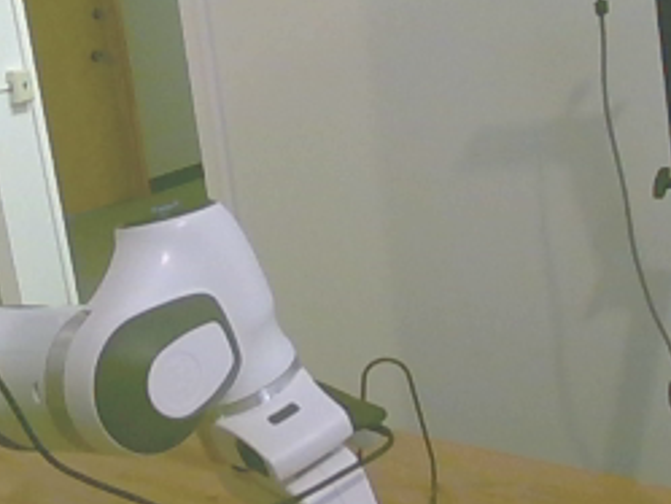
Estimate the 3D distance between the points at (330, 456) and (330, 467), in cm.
0.9
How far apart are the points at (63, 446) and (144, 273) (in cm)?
12.0
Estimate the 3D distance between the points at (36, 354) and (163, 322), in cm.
8.8
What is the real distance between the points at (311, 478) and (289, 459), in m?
0.022
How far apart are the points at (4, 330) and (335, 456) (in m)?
0.230
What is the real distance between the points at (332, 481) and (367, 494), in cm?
2.6
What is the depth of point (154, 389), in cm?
61.1
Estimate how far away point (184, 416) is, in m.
0.624
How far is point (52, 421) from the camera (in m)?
0.640
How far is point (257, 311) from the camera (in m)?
0.690
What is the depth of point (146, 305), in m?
0.634
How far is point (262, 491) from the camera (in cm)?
75.6
